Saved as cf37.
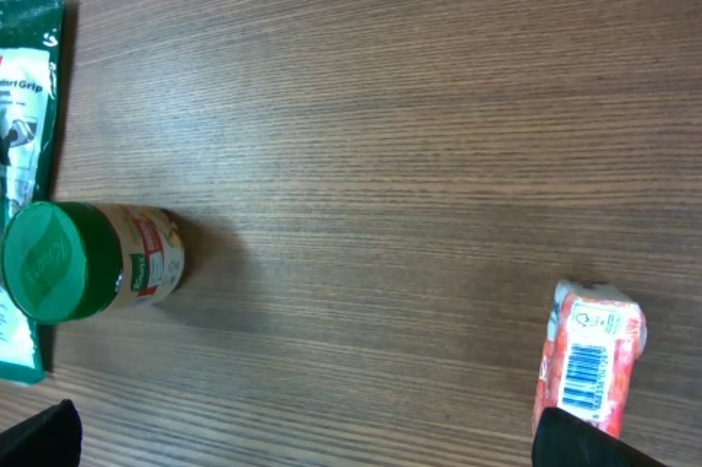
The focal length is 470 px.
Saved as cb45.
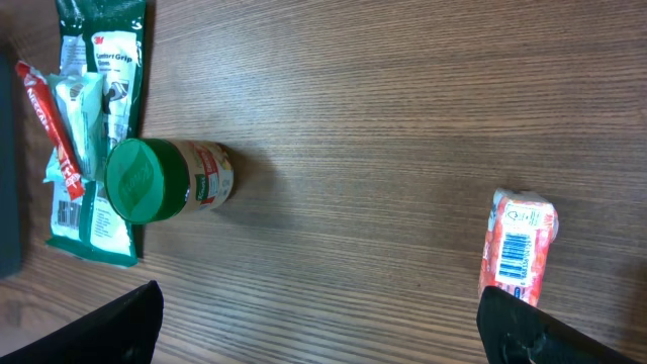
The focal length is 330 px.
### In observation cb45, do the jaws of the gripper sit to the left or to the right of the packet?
left

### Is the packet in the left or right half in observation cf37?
left

